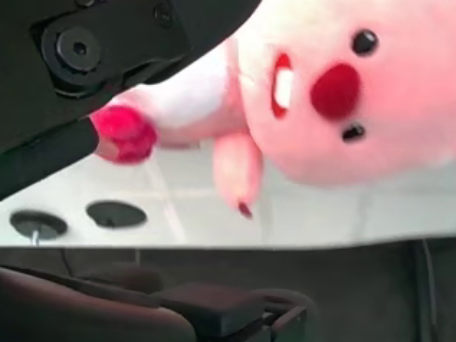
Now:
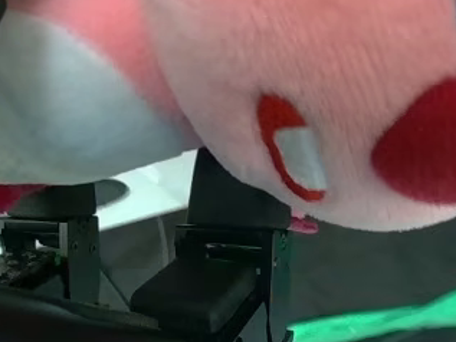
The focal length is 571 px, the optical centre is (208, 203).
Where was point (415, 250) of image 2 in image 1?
[343, 341]
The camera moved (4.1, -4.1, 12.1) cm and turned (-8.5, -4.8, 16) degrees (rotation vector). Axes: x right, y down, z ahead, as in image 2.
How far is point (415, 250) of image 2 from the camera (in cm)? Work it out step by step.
In image 1: (343, 341)
Lens distortion: small
Without the rotation = (343, 341) rotated by (8.5, 4.8, -16) degrees = (413, 208)
Disparity in y = 208 - 250 = -42 px
Pixels from centre = 208 - 203 = 5 px
Depth = (focal length * move down - pixels from centre * move ahead) / disparity = (571 * (-4.1) - 5 * 12.1) / (-42) = (-2341.1 - 60.5) / (-42) = -2401.6 / (-42) = 57.2 cm
